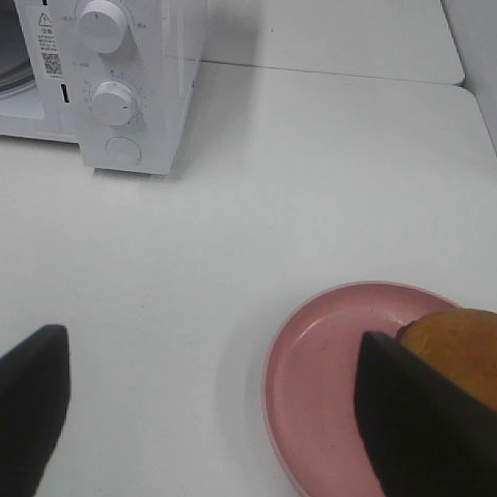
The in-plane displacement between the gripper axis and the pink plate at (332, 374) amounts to 96 mm to the right and 183 mm down.
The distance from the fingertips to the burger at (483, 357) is 274 mm.
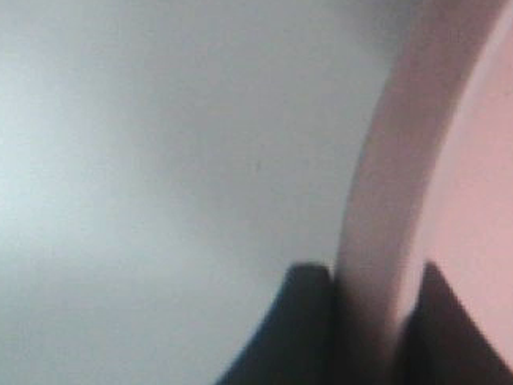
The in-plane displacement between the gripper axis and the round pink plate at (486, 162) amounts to 23 mm to the right and 14 mm up.
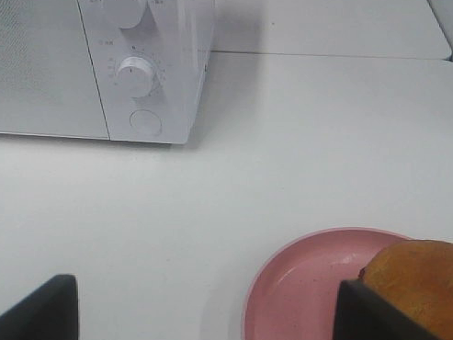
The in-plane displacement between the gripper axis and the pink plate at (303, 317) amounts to 82 mm to the right and 163 mm down.
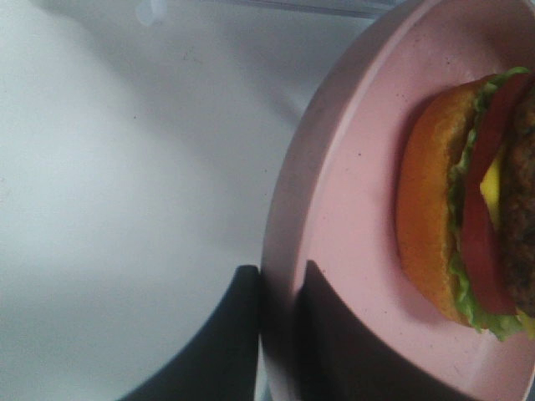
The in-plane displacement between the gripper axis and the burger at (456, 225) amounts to 65 mm to the right and 7 mm up.
